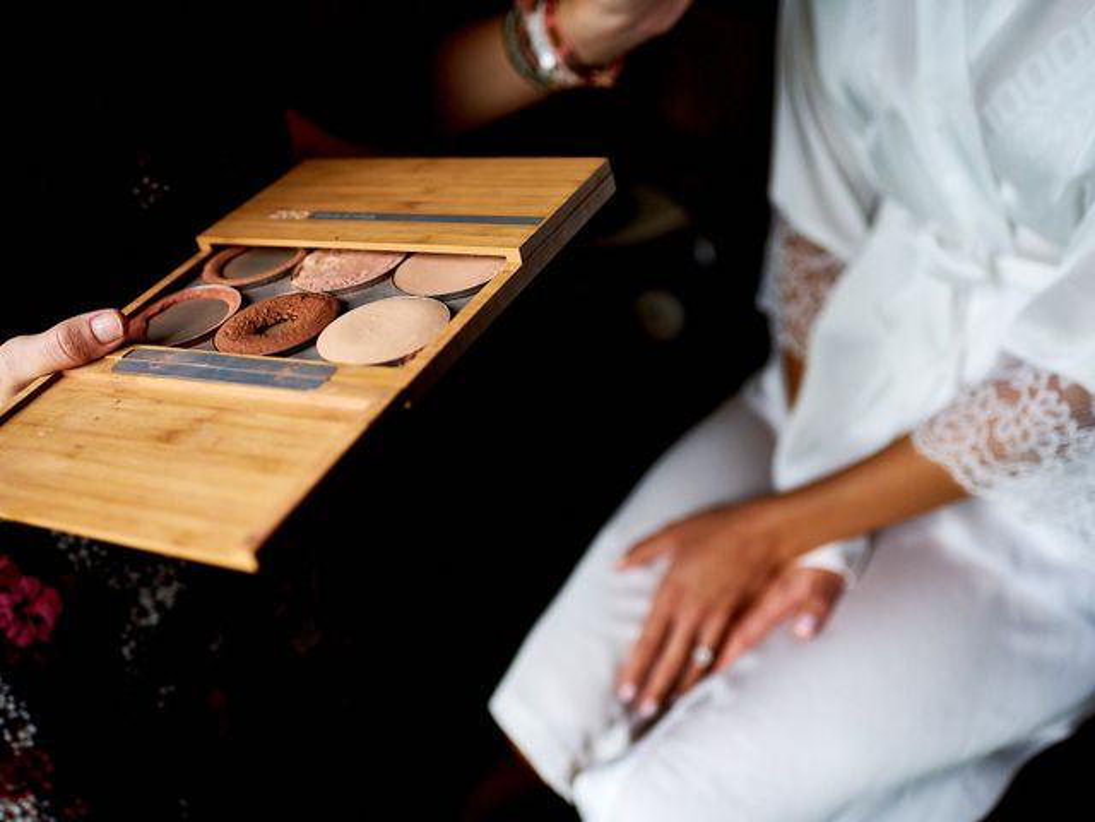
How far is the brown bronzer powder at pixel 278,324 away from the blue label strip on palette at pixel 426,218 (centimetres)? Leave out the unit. 7.2
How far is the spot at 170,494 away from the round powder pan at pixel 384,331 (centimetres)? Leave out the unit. 9.4
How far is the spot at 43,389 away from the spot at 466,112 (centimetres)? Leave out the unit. 27.6
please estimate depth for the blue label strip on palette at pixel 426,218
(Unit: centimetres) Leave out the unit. 44.0
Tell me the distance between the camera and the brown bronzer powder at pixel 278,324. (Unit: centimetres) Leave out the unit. 41.8
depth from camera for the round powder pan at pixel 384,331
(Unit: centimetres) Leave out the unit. 40.1
